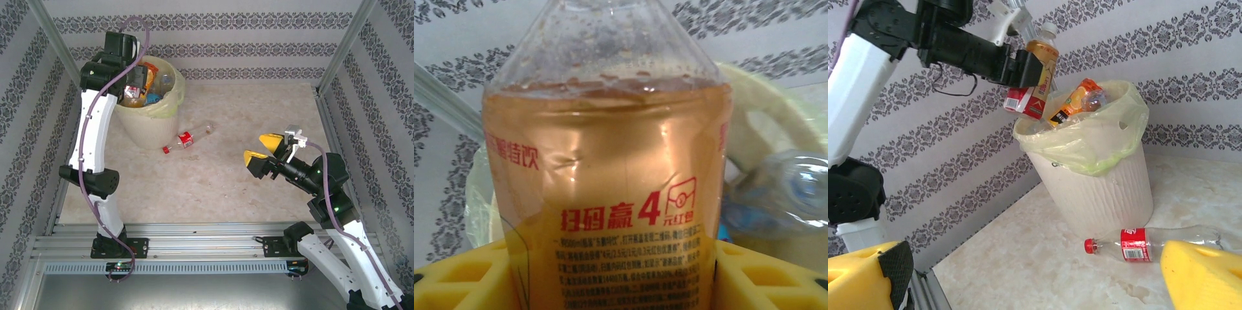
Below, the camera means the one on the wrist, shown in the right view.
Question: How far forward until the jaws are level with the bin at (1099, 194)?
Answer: approximately 348 mm

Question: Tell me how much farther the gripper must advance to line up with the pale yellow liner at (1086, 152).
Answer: approximately 339 mm

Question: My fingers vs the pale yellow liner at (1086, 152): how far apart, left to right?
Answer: right 92 mm

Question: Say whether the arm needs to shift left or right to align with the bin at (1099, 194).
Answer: right

